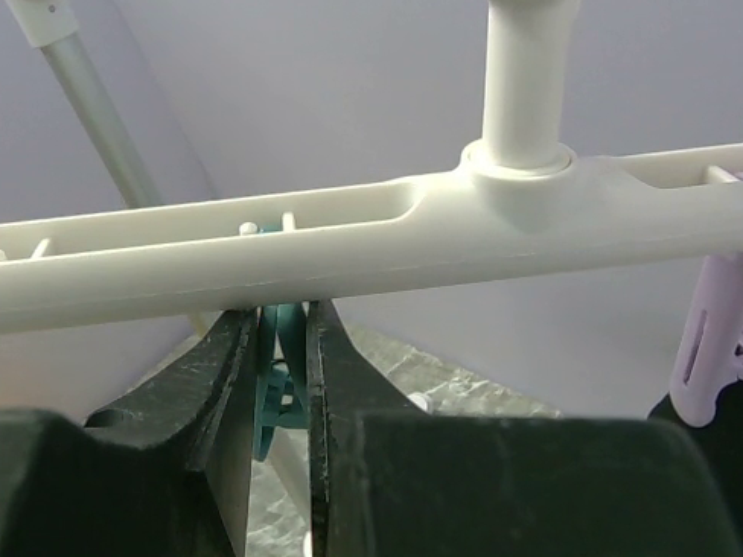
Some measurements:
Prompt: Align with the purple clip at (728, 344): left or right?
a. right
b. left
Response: a.

